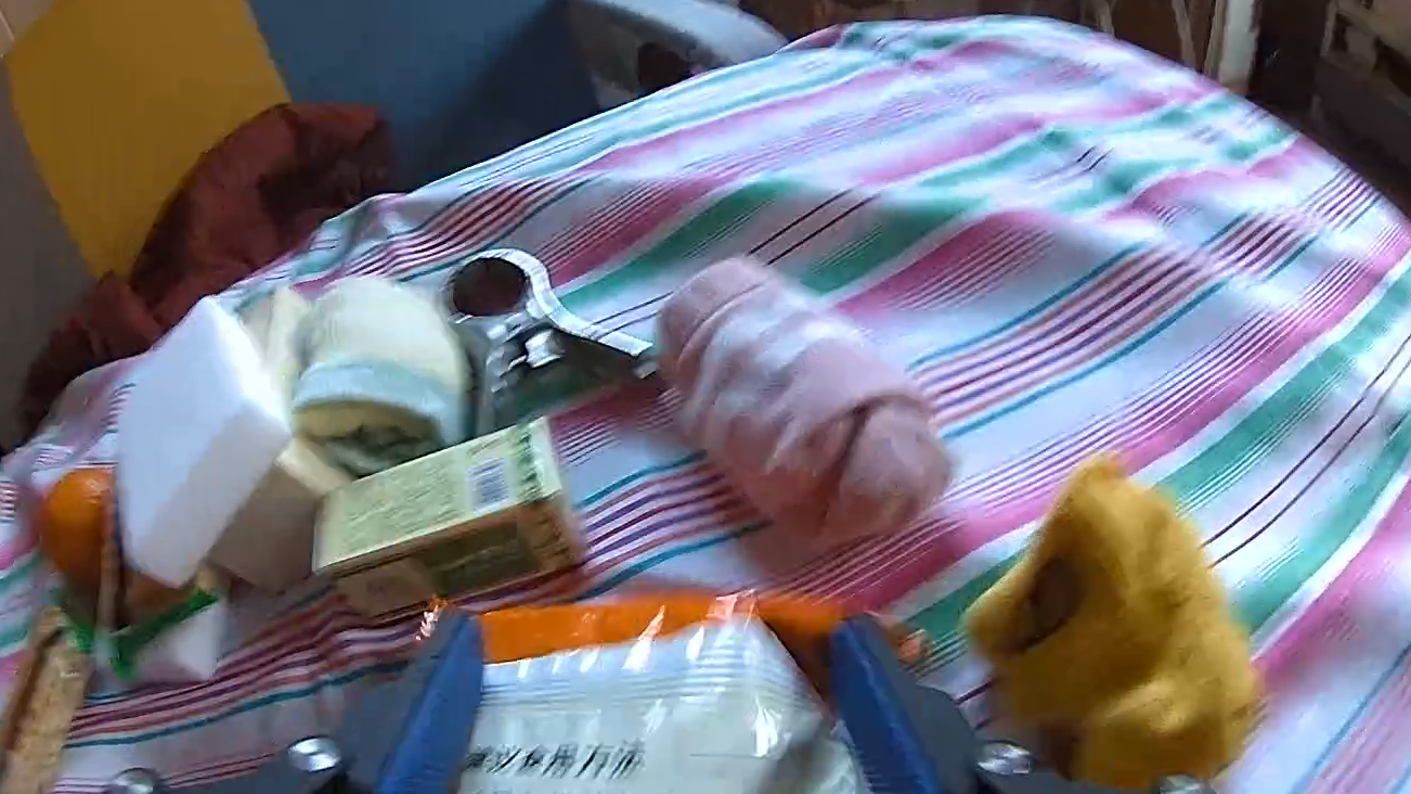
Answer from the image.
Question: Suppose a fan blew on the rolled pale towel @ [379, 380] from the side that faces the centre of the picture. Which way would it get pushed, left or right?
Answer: left

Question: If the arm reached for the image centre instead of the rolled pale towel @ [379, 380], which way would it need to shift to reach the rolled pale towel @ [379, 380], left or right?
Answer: left

